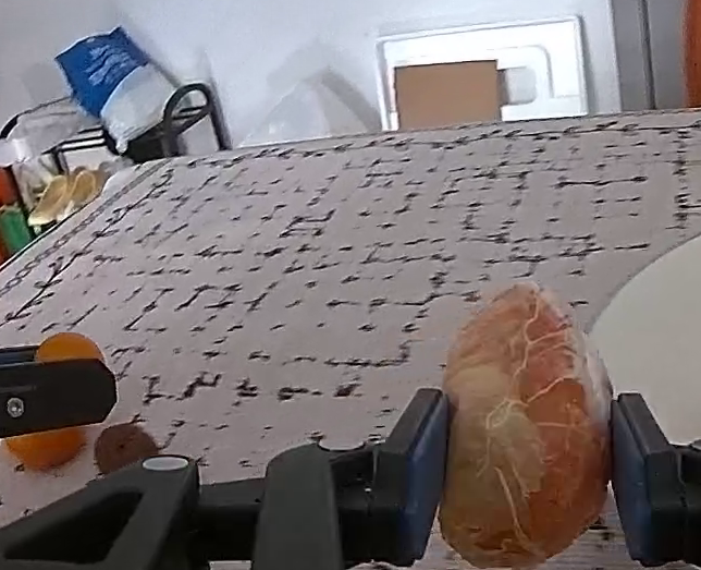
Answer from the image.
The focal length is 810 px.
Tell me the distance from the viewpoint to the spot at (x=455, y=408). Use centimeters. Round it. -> 14cm
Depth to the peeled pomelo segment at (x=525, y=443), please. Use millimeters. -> 127mm
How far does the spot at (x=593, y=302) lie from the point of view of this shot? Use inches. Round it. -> 13in
